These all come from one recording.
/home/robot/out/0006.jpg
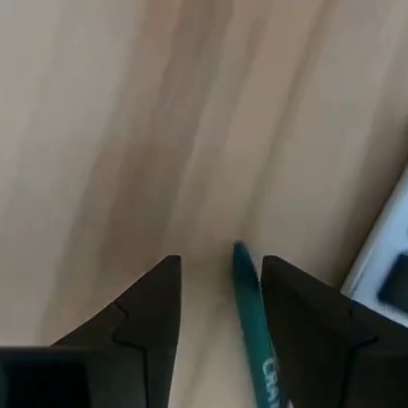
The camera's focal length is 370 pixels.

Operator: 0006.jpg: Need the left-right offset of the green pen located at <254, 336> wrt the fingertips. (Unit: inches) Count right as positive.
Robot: +0.3
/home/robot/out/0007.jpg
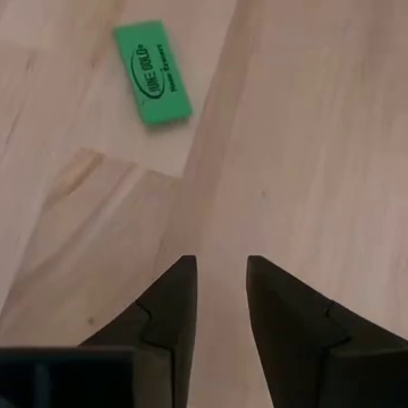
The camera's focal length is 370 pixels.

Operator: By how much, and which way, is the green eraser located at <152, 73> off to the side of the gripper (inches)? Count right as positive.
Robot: -1.1
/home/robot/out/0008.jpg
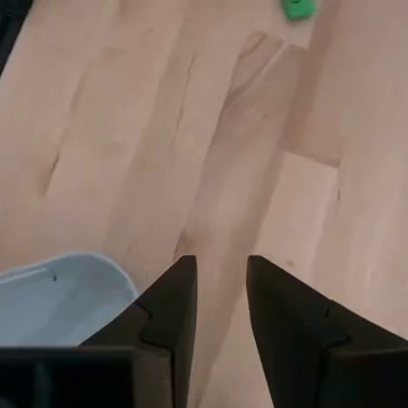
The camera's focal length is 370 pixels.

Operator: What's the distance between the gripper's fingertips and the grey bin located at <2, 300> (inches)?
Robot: 7.2
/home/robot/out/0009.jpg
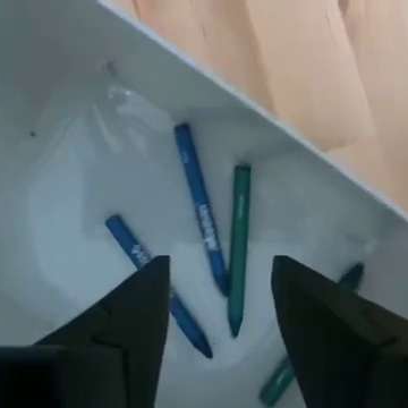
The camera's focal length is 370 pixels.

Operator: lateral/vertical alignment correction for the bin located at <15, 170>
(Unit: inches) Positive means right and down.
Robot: -3.8, -0.4
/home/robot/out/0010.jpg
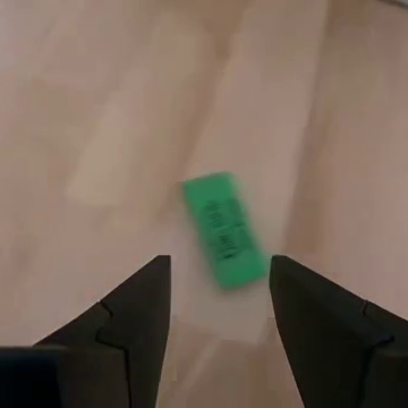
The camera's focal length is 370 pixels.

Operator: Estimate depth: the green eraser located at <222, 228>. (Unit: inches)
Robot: 5.7
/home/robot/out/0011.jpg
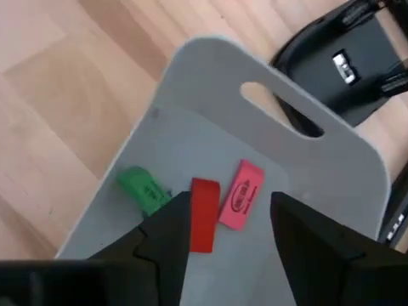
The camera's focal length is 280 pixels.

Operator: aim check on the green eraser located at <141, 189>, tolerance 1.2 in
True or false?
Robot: False
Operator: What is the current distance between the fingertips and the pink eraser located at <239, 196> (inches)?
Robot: 3.8
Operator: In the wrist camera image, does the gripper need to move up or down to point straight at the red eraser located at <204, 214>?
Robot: down
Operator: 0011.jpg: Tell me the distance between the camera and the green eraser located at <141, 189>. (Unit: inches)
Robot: 6.6
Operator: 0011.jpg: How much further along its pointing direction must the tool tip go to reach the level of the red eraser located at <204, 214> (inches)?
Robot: 2.5
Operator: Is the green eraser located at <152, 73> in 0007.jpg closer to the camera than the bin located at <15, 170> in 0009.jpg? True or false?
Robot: True
